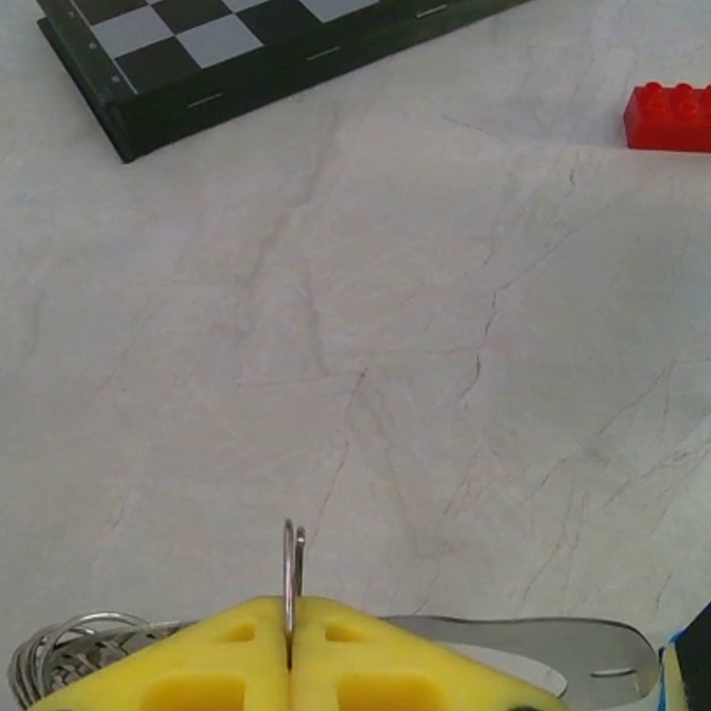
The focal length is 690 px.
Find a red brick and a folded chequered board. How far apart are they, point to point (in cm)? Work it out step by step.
Red brick: at (692, 116), depth ≈ 36.9 cm
Folded chequered board: at (261, 27), depth ≈ 40.6 cm
Difference in the image plane ≈ 24.5 cm
Depth difference = 40.6 − 36.9 = 3.7 cm
Distance = √(difference in the image plane² + depth difference²) = √(24.5² + 3.7²) = 24.8 cm
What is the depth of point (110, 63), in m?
0.398
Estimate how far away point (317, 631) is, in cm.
8.0
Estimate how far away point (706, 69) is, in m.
0.421
